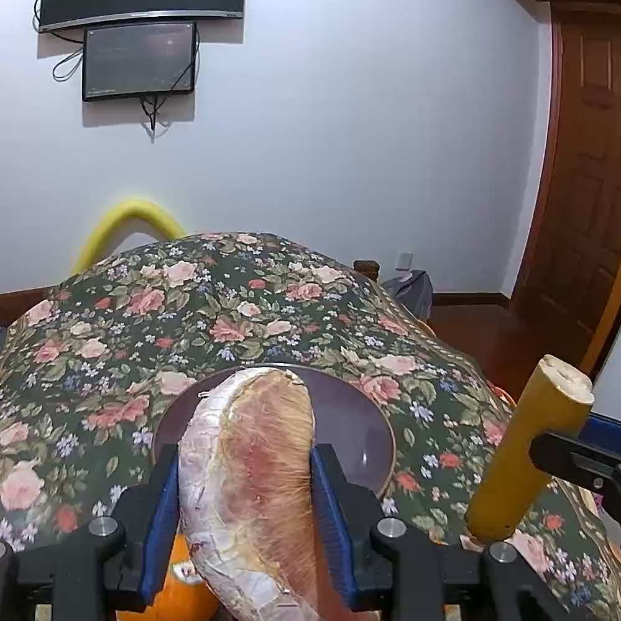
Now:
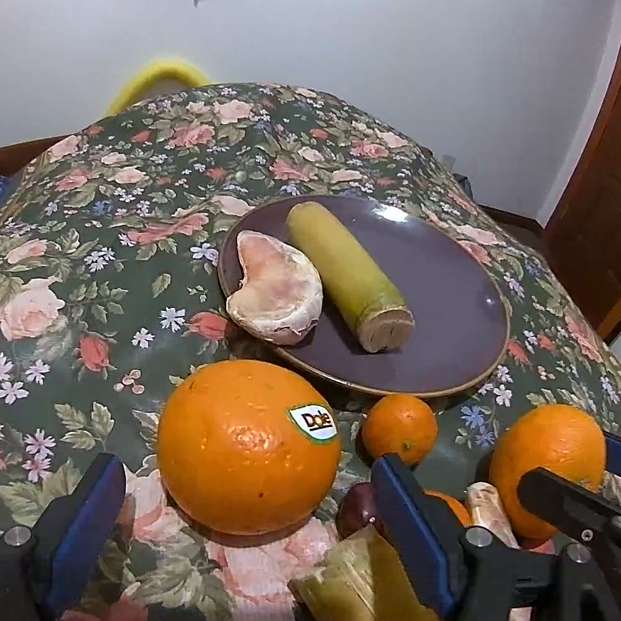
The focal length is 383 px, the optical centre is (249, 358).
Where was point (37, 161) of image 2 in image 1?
[18, 323]
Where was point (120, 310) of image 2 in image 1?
[84, 487]
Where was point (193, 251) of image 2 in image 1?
[134, 436]
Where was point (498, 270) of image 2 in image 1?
[405, 401]
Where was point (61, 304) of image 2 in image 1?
[42, 483]
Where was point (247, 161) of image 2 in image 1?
[189, 328]
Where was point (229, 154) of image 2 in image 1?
[176, 321]
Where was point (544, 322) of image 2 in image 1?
[453, 438]
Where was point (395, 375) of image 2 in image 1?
hidden
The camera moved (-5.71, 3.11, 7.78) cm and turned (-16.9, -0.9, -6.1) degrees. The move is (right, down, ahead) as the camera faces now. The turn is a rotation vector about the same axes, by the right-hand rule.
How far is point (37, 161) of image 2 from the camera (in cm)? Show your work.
Match in image 1: (18, 323)
Lens distortion: too large to triangulate
Depth ~ 46.4 cm
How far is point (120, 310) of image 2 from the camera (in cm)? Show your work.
Match in image 1: (84, 487)
Lens distortion: too large to triangulate
Depth ~ 19.8 cm
